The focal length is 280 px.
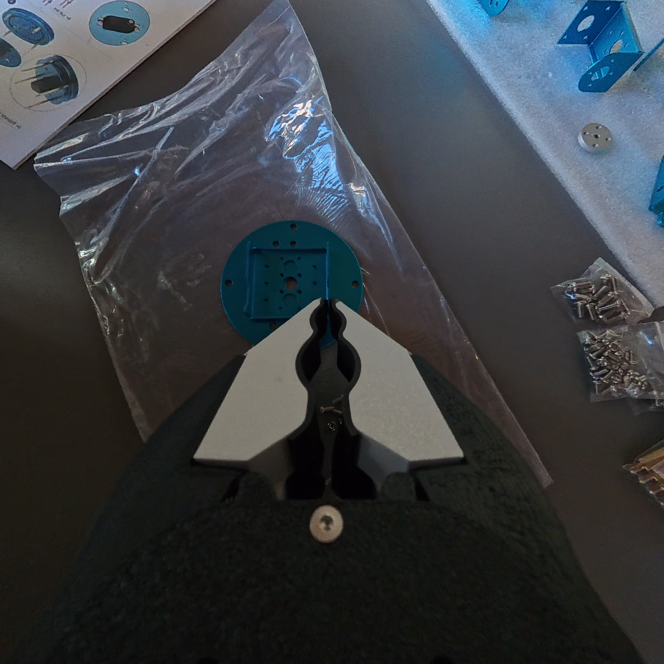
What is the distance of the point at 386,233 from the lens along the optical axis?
168 mm

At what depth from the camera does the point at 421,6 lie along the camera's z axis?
20.7 centimetres

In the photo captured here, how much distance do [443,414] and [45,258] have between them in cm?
21.8

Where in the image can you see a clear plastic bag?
[201,180]

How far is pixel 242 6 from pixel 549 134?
233 mm

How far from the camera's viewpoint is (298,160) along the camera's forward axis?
17.3 centimetres

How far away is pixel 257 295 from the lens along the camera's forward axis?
0.156 meters

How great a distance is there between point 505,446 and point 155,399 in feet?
0.508

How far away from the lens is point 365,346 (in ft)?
0.329

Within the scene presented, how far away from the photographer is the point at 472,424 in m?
0.072

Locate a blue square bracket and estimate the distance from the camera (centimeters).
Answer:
(287, 284), 16.0 centimeters

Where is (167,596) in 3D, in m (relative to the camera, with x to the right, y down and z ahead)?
(-0.025, 0.039, 0.042)

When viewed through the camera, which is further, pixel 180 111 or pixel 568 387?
pixel 180 111

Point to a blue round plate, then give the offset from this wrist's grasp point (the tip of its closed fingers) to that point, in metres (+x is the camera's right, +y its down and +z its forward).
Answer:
(237, 284), offset (-0.053, -0.012, 0.005)

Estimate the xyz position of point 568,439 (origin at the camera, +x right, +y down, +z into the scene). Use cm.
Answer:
(12.5, 5.7, 14.8)

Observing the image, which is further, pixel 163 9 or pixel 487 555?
pixel 163 9

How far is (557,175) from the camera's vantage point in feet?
0.591

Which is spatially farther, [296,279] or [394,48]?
[394,48]

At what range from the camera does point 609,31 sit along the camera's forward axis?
0.610 ft

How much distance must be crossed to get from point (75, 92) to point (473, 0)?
0.285 meters
